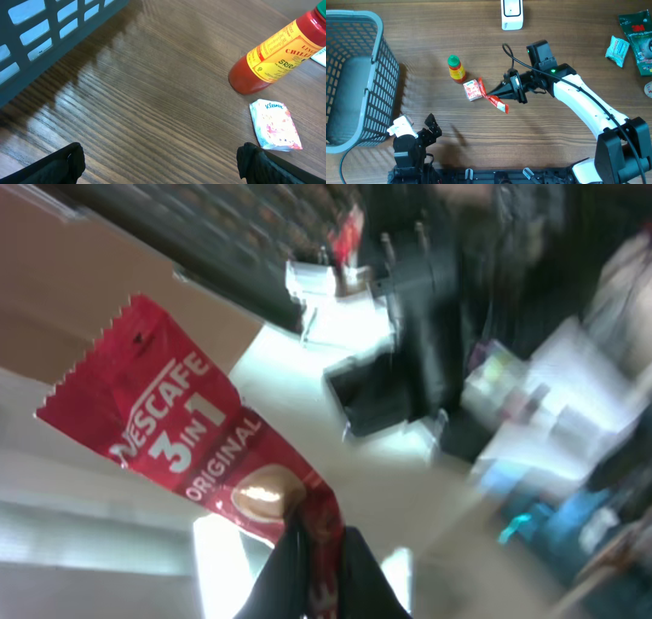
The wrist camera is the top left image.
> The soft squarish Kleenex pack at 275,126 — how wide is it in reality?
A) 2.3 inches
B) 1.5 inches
A
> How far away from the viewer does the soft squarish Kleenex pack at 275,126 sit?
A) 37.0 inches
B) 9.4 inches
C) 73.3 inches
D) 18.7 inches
B
